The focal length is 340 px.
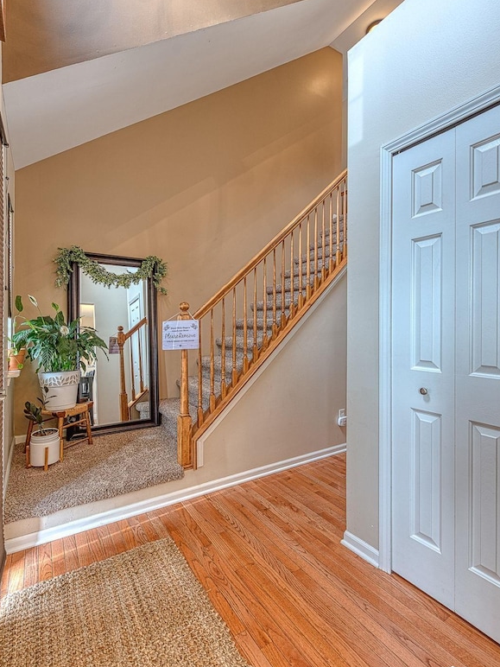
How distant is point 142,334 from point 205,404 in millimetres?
987

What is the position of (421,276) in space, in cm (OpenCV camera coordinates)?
(78, -26, 158)

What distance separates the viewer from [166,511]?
2302mm

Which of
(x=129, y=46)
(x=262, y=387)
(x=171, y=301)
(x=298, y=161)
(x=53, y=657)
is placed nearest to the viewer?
(x=53, y=657)

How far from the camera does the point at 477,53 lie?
4.45 ft

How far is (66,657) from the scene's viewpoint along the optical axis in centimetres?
127

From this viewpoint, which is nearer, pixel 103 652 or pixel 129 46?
pixel 103 652

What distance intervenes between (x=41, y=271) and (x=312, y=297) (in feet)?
7.70

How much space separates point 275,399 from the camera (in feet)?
9.47

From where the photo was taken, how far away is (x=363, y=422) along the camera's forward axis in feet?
6.02

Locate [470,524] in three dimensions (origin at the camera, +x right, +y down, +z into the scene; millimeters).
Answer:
(893, 774, 1386)

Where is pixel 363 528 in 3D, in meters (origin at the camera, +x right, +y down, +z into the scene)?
(0.60, 1.04, 1.82)

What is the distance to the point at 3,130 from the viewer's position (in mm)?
1701

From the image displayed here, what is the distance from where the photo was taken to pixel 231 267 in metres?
4.00

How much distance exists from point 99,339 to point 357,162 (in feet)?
7.28

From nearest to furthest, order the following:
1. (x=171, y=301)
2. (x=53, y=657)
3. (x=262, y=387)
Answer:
(x=53, y=657) < (x=262, y=387) < (x=171, y=301)

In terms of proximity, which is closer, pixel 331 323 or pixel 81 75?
pixel 81 75

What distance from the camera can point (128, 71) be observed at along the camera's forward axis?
229 centimetres

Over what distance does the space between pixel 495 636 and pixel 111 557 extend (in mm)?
1771

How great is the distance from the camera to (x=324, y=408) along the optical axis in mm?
3140

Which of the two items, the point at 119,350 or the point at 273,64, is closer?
the point at 119,350

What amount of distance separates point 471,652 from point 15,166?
13.4 feet

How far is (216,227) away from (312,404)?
7.22 ft
